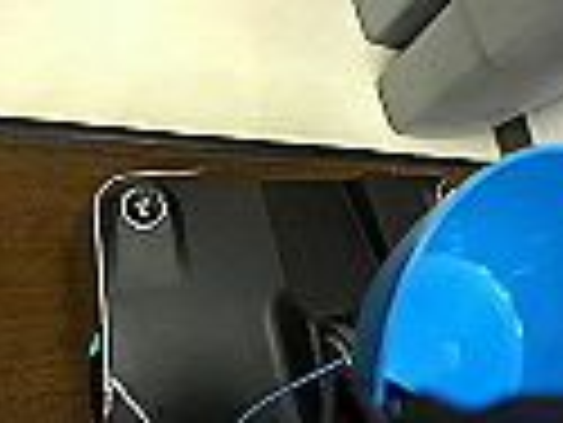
Distance of pixel 245,330 relative to pixel 502,335? [centimetres] Leave out the unit.
34.4
Which of pixel 533,398 and pixel 245,330 is at the greater distance from the camera?
pixel 245,330
i need the depth for pixel 484,326
[centimetres] Leave out the unit.
20.0
Tell me the distance between pixel 249,281 and pixel 484,326. [centimetres] Leave out the unit.
35.8
Quick one: pixel 249,281 or pixel 511,177, which is farther out from the camera?
pixel 249,281
Could you tell me how far apart pixel 556,299 and pixel 533,398 really are? [centimetres] Leave out the unit.
12.4
What's the range from the camera to pixel 502,335? [centimetres] Leave out the unit.
20.0
